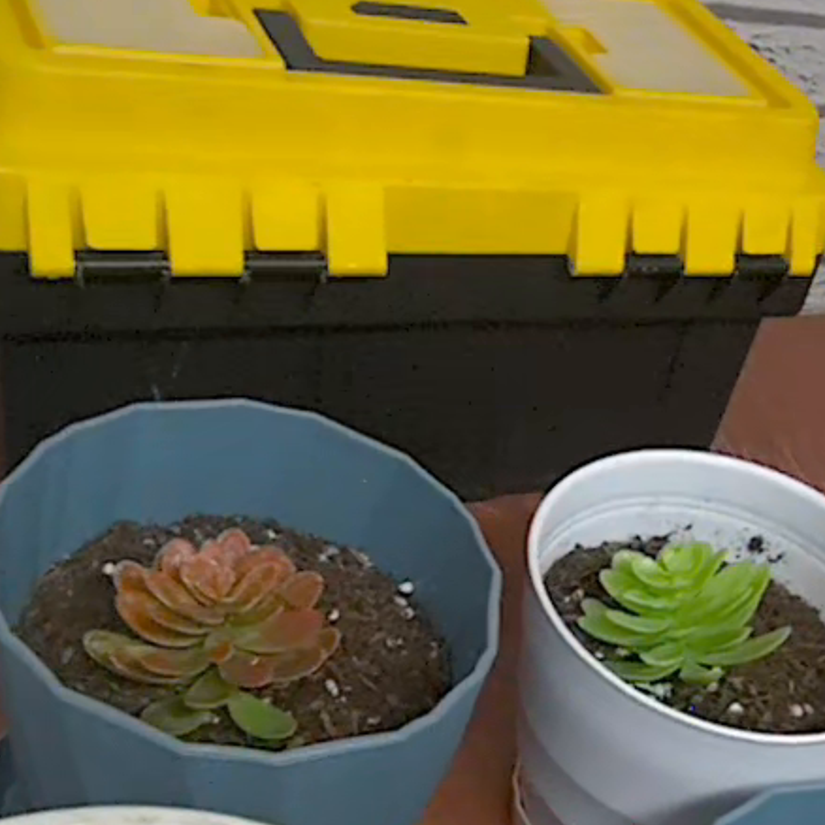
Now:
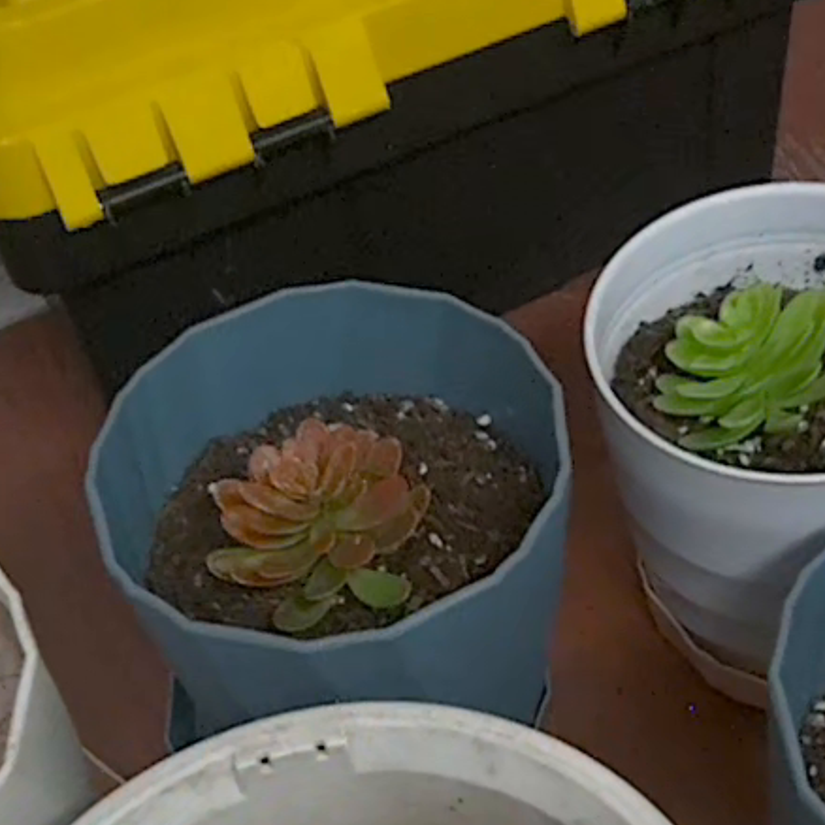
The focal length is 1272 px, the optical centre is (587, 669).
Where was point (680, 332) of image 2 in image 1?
[618, 563]
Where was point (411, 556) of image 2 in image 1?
[302, 696]
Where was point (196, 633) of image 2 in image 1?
[64, 701]
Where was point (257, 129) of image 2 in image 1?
[252, 248]
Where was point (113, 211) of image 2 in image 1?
[84, 274]
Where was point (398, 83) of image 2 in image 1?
[399, 256]
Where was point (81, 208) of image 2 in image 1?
[53, 259]
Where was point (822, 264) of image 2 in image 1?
[756, 545]
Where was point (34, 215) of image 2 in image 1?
[2, 249]
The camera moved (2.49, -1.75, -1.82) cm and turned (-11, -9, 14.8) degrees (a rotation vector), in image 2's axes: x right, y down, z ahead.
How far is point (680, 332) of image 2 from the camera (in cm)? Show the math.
In image 1: (618, 563)
Lens distortion: small, but non-square pixels can throw off triangulation
Estimated depth ≈ 41.8 cm
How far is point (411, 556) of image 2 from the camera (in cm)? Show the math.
In image 1: (302, 696)
Lens distortion: small
Corrected for the turn = (302, 696) rotated by (11, 9, -14.8) degrees = (488, 500)
Parallax in x = 488 − 411 = 77 px
Pixels from centre = 488 − 587 = -99 px
Depth = (focal length × move right − pixels from centre × move ahead) / parallax = (1272 × 2.49 − (-99) × (-1.82)) / 77 = (3167.28 − 180.18) / 77 = 2987.1 / 77 = 38.8 cm
